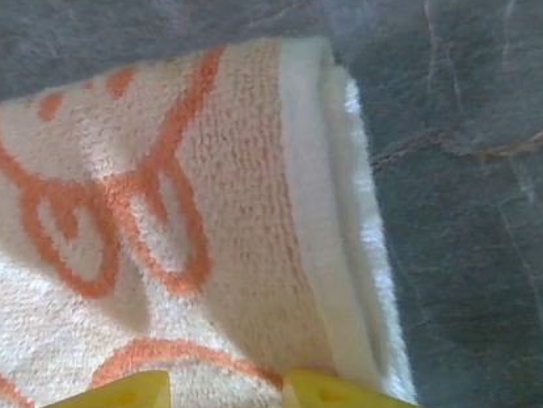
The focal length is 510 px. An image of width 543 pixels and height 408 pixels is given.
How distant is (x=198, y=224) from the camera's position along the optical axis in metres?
0.096

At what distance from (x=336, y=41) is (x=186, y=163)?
35 millimetres

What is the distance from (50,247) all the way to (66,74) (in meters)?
0.037

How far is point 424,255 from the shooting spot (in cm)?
9.8

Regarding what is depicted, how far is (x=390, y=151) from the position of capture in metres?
0.095

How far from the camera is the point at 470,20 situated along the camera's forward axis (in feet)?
0.289

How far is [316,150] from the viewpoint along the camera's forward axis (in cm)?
8.9

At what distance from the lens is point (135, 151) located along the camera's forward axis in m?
0.097

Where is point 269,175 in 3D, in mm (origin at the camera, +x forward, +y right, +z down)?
(89, -1, -5)

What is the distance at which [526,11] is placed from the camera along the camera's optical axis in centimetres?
8.6

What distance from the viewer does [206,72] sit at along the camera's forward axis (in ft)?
0.299

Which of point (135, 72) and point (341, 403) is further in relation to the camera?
point (135, 72)

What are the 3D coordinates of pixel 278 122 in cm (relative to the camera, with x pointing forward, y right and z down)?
(8.7, 0.1, -1.4)

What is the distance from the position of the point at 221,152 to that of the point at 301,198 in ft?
0.053

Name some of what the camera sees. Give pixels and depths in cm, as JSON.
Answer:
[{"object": "flat towel", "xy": [62, 244], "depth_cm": 10.5}]

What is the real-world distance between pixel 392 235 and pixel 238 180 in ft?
0.102

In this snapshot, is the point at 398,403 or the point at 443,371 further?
the point at 443,371

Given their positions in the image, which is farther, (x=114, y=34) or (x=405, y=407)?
(x=114, y=34)
